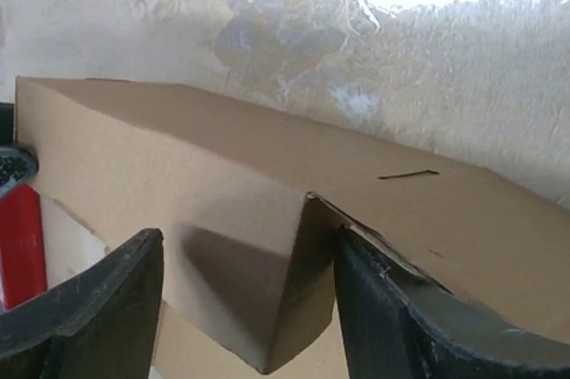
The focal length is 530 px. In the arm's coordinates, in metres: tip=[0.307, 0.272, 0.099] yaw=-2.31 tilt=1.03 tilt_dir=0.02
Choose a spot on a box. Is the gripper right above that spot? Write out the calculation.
Box: pixel (158, 166)
Where the gripper would land: (246, 237)
Offset right in the image ≈ -0.027 m
Offset up in the image ≈ 0.018 m
Image right, in the arm's axes = (cos(yaw), sin(yaw)) = (cos(-2.31), sin(-2.31)) = (-0.674, -0.739)
Image up, in the arm's axes = (-sin(yaw), cos(yaw)) = (0.739, -0.674)
Move = offset right × image right + offset up × image up = -0.027 × (-0.674, -0.739) + 0.018 × (0.739, -0.674) = (0.032, 0.008) m
Goal = tip + move = (0.307, 0.272) + (0.032, 0.008) = (0.339, 0.280) m
Length of the move = √(0.032² + 0.008²) = 0.033 m
Lined up (within 0.02 m)? 0.033 ≥ 0.02, so no
